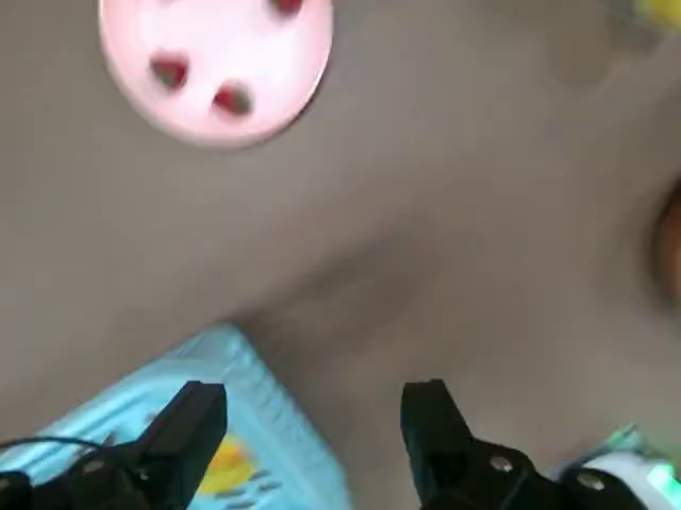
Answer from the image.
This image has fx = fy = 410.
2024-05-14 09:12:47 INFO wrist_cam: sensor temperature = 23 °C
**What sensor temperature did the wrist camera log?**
The logged sensor temperature was 23 °C.

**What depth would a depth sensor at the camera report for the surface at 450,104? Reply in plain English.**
Its depth is about 42.3 cm.

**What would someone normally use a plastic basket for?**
Holding or carrying things.

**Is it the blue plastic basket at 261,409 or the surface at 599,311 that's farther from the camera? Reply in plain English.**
That would be the surface at 599,311.

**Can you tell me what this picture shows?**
A blurry view past two black gripper fingers shows a grey-brown surface with a pink strawberry-patterned plate and a light blue plastic basket on it.

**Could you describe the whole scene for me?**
Two black gripper fingers reach in from the bottom of the view over a plain grey-brown surface. A pink round item with strawberry pictures is at the top left, and a light blue basket with something yellow in it is at the lower left. Parts of a brownish object and a yellow object show at the right side, and a green light glows in the lower right corner.

